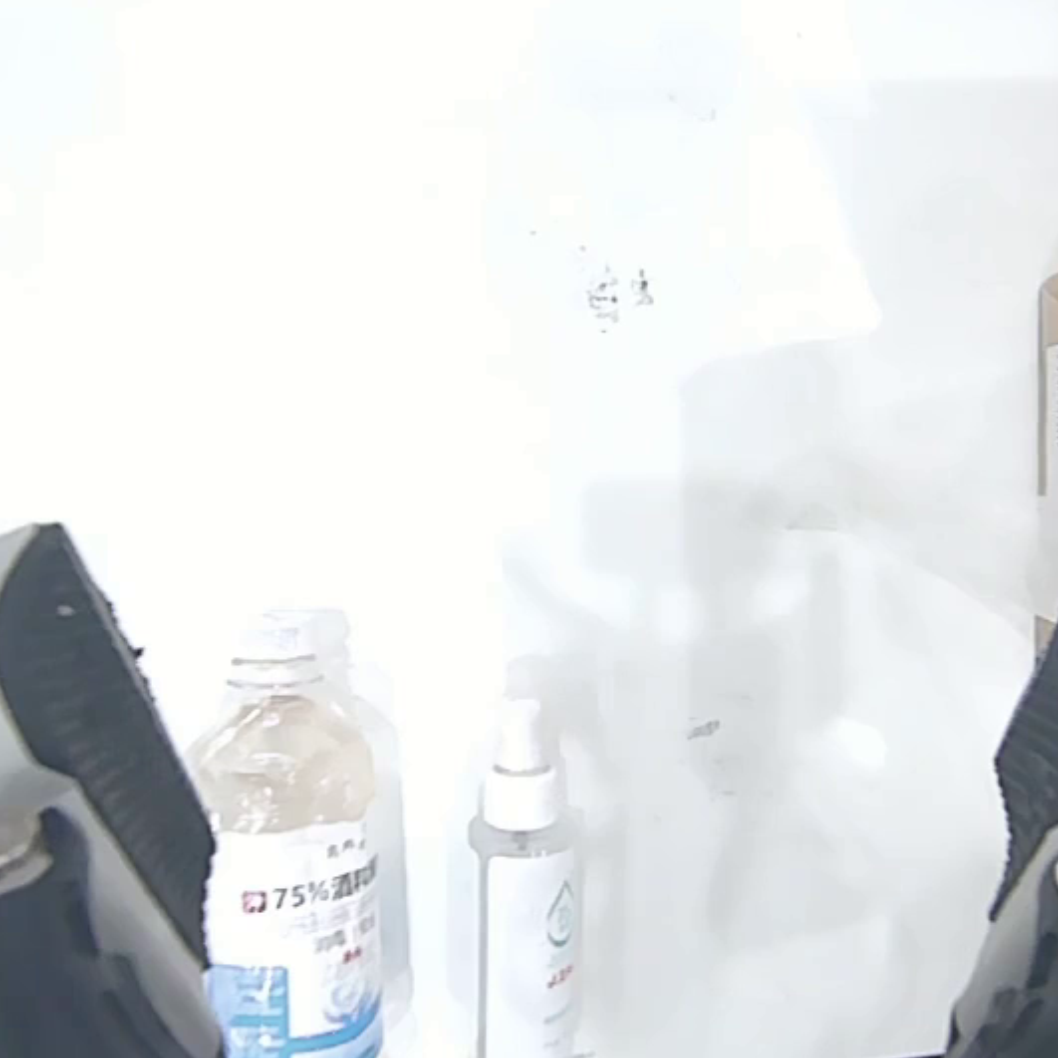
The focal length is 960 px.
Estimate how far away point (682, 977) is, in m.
0.378
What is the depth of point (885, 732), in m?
0.373
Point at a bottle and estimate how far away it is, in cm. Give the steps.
Position in the image: (529, 911)
Edges: (477, 895), (579, 894)
Apparent size = sqrt((579 - 477)^2 + (895 - 894)^2) = 102 px
Actual size: about 3.6 cm
Depth = focal length * actual size / apparent size = 960 * 3.6 / 102 = 33.9 cm
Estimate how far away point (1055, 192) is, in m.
0.356
